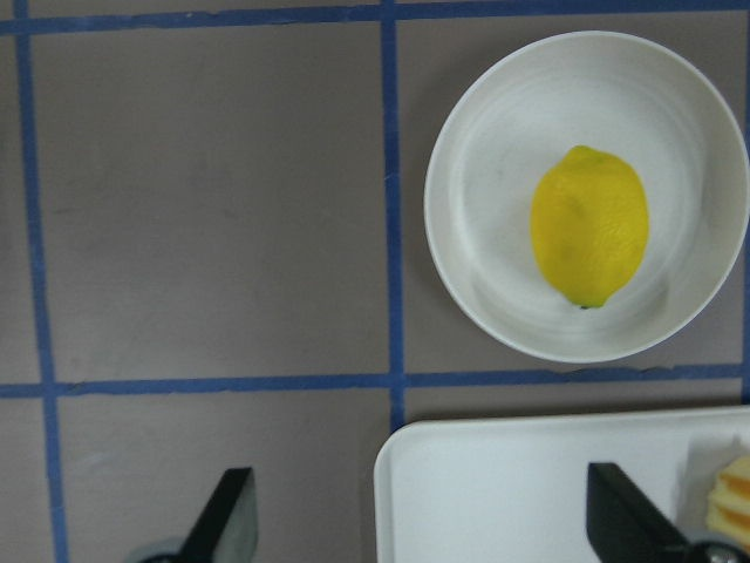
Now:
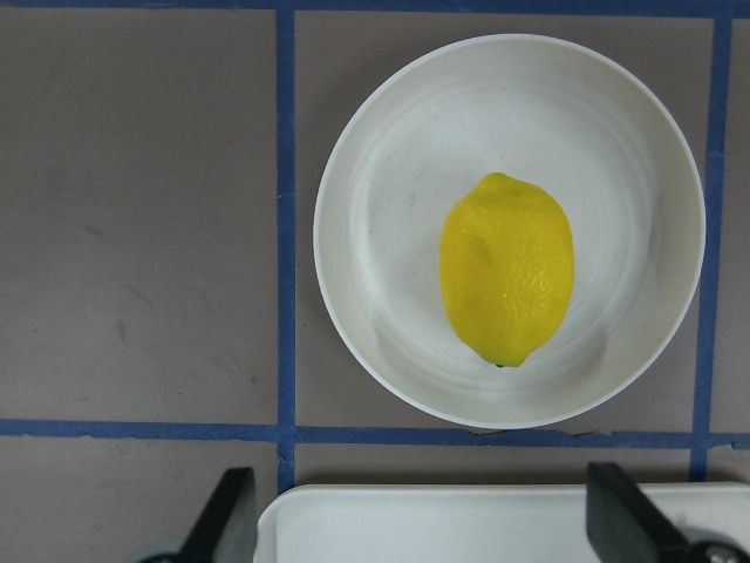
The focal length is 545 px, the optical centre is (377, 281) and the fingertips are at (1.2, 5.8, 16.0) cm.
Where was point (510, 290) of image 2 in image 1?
[600, 238]
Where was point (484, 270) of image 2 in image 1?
[578, 223]
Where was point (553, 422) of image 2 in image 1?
[628, 355]
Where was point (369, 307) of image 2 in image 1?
[467, 267]
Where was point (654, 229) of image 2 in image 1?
[705, 189]
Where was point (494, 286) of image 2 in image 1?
[586, 236]
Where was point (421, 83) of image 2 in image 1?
[507, 76]
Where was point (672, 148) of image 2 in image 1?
[719, 119]
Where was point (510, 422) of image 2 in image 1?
[591, 357]
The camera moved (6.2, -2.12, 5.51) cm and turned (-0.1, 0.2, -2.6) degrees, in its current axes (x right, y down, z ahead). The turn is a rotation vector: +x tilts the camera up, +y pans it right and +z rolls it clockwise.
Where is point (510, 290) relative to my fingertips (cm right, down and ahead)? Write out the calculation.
Same point in image 1: (600, 238)
Lens distortion: small
Without the rotation = (600, 238) rotated by (0.1, -0.2, 2.6) degrees = (600, 247)
Shift in x = 600 - 510 = 90 px
Pixels from centre = 600 - 377 = 223 px
Depth = (focal length * move right - pixels from centre * move ahead) / shift = (545 * 6.2 - 223 * 5.51) / 90 = (3379 - 1228.73) / 90 = 2150.27 / 90 = 23.9 cm
Right of the camera = (x - centre x) * depth / focal length = (510 - 377) * 23.9 / 545 = 5.8 cm
Down from the camera = (y - centre y) * depth / focal length = (290 - 281) * 23.9 / 545 = 0.4 cm
Offset = (right, down, depth) - fingertips = (5.8, 0.4, 23.9) - (1.2, 5.8, 16.0) = (4.6, -5.4, 7.9) cm
If I closed now, would that point be between the fingertips? no
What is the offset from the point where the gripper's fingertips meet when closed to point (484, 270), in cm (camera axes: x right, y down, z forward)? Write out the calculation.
Same point in image 1: (578, 223)
Lens distortion: small
Without the rotation = (578, 223) rotated by (0.1, -0.2, 2.6) degrees = (578, 231)
Shift in x = 578 - 484 = 94 px
Pixels from centre = 578 - 377 = 201 px
Depth = (focal length * move right - pixels from centre * move ahead) / shift = (545 * 6.2 - 201 * 5.51) / 94 = (3379 - 1107.51) / 94 = 2271.49 / 94 = 24.2 cm
Right of the camera = (x - centre x) * depth / focal length = (484 - 377) * 24.2 / 545 = 4.8 cm
Down from the camera = (y - centre y) * depth / focal length = (270 - 281) * 24.2 / 545 = -0.5 cm
Offset = (right, down, depth) - fingertips = (4.8, -0.5, 24.2) - (1.2, 5.8, 16.0) = (3.6, -6.3, 8.2) cm
If I closed now, would that point be between the fingertips? no
